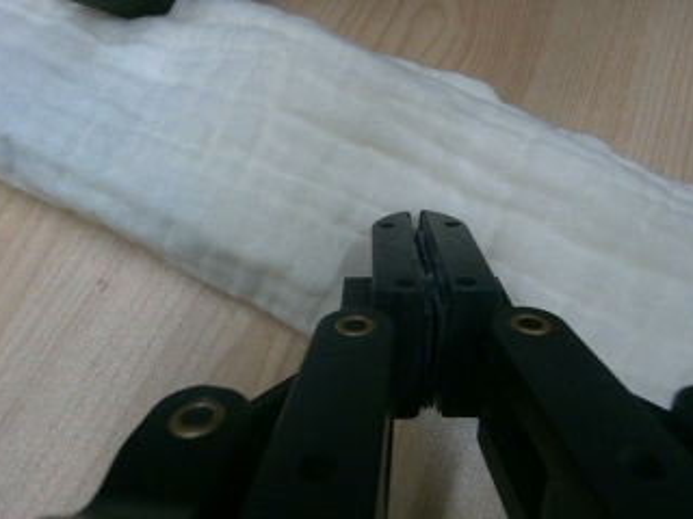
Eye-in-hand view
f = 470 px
1. Can you tell if point (531, 55) is closer to the camera than point (590, 310)? True or false?
false
2. Please give distance of point (531, 55) from point (590, 310).
0.08 meters
3. Need depth of point (685, 20) from the camera.
0.14 meters
